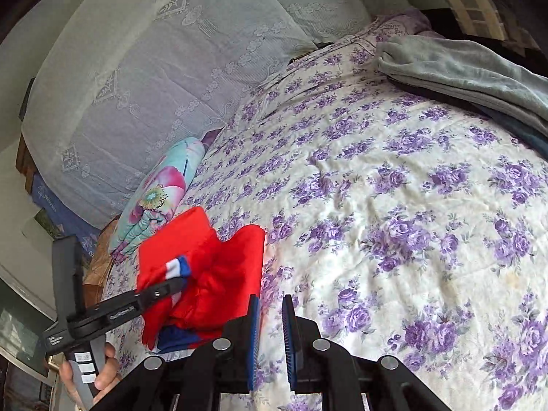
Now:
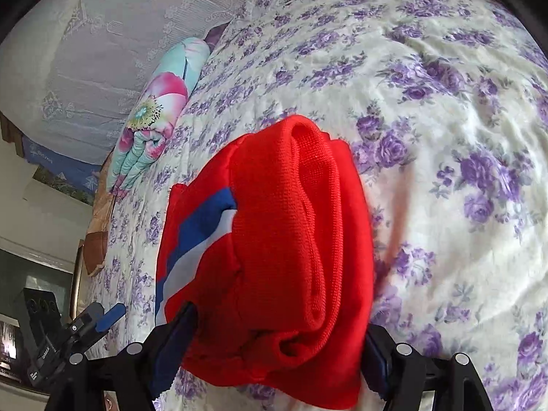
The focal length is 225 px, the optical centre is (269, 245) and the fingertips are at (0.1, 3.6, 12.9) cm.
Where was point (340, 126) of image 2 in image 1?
[266, 222]
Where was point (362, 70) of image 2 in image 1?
[284, 189]
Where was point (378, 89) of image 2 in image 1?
[287, 200]
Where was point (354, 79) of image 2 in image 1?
[279, 195]
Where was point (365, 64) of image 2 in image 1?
[287, 184]
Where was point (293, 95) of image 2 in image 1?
[249, 204]
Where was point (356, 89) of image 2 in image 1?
[277, 201]
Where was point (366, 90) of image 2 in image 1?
[281, 202]
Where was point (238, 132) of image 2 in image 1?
[218, 224]
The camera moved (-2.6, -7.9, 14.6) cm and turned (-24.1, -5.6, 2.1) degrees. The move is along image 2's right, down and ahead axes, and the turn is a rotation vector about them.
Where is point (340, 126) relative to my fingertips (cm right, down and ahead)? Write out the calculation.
In image 1: (266, 222)
Lens distortion: too large to triangulate
Depth ≈ 13.3 cm
Right of the camera ≈ 4.9 cm
Down from the camera ≈ -8.2 cm
From the fingertips = (right, down, depth) − fingertips = (4.9, -8.2, 13.3) − (0.1, 3.6, 12.9) = (4.8, -11.8, 0.4) cm
If I closed now, would that point be between the fingertips? no
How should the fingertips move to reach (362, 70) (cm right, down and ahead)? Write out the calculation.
In image 1: (284, 189)
Lens distortion: too large to triangulate
Depth ≈ 13.0 cm
Right of the camera ≈ 7.6 cm
Down from the camera ≈ -14.3 cm
From the fingertips = (right, down, depth) − fingertips = (7.6, -14.3, 13.0) − (0.1, 3.6, 12.9) = (7.5, -17.9, 0.1) cm
If I closed now, would that point be between the fingertips? no
